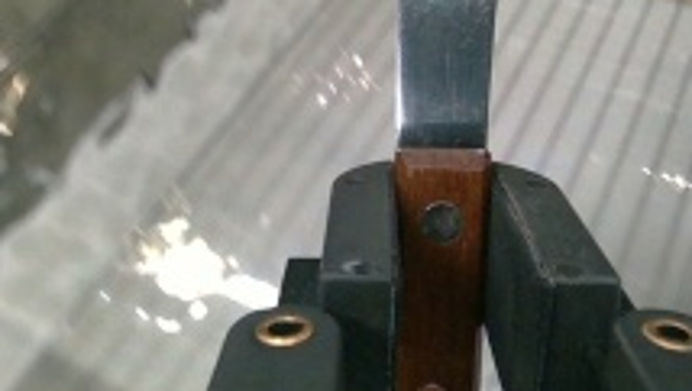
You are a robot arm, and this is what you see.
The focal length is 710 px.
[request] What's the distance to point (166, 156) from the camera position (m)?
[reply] 0.227 m
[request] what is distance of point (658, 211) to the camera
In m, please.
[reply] 0.199 m
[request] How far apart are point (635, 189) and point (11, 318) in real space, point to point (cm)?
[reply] 18.4 cm
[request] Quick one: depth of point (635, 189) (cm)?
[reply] 20.4 cm
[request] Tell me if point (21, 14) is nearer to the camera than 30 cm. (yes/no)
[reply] yes
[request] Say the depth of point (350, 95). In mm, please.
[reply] 235 mm
